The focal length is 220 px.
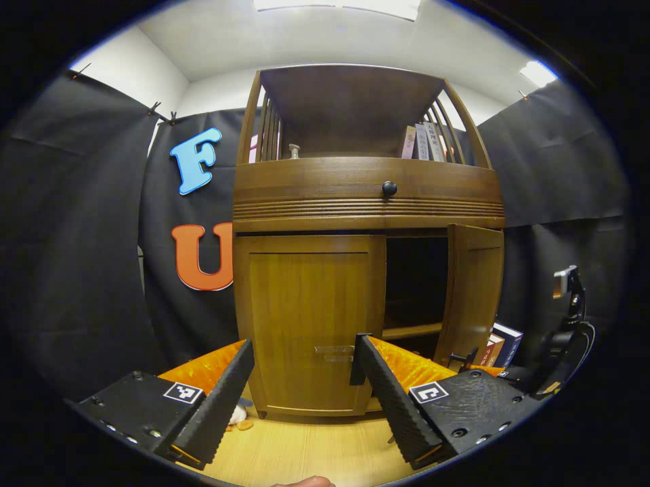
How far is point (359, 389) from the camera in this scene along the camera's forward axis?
0.361 meters

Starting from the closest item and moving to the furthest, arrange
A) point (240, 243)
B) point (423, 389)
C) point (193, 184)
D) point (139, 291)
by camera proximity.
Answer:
point (423, 389) < point (240, 243) < point (139, 291) < point (193, 184)

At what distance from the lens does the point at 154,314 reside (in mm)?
648

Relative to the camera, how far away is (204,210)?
0.748m

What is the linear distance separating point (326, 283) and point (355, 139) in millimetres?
667

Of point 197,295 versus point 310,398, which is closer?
point 310,398

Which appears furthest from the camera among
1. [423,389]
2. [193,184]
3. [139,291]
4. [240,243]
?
[193,184]

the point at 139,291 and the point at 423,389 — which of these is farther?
the point at 139,291

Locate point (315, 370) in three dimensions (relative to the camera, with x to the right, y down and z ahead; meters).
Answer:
(-0.016, 0.285, 0.358)

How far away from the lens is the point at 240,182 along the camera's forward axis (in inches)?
14.03

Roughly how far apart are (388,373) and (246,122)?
545mm

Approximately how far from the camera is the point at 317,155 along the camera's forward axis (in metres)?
0.745

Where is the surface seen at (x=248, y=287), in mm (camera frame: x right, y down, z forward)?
(-132, 86, 349)

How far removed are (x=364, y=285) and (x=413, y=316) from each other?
0.228 meters

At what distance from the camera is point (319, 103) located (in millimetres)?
608

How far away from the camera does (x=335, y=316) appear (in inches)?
13.93

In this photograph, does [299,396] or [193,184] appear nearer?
[299,396]

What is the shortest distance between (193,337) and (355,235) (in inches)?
33.22

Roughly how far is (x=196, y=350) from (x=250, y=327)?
0.665 meters

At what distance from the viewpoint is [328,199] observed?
352mm

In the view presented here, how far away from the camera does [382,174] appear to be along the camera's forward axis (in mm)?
354

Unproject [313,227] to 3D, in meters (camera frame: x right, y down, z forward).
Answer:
(-0.018, -0.029, 0.345)

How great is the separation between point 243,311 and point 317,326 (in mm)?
135
